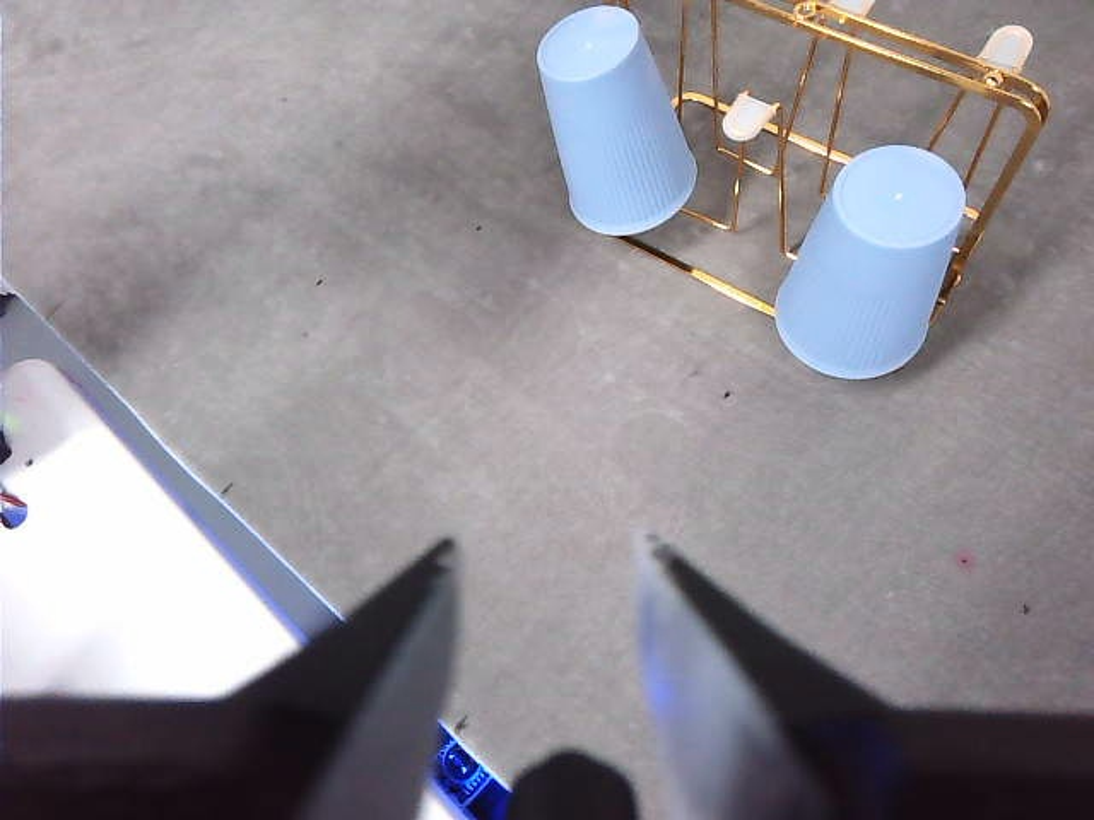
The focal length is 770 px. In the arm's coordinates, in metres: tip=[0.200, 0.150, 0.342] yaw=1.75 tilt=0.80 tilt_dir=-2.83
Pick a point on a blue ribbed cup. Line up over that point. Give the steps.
Blue ribbed cup: at (628, 163)
Where the gripper would land: (636, 709)
Offset right in the image ≈ 0.007 m
Offset up in the image ≈ 0.278 m
Image right, in the arm's axes = (cos(yaw), sin(yaw)) = (cos(1.75), sin(1.75)) = (-0.178, 0.984)
Image up, in the arm's axes = (-sin(yaw), cos(yaw)) = (-0.984, -0.178)
Move = offset right × image right + offset up × image up = 0.007 × (-0.178, 0.984) + 0.278 × (-0.984, -0.178) = (-0.275, -0.043) m
Goal = tip + move = (0.200, 0.150) + (-0.275, -0.043) = (-0.075, 0.107) m
Length of the move = √((-0.275)² + (-0.043)²) = 0.278 m
Lined up to begin with (within 0.02 m)? 0.278 ≥ 0.02, so no
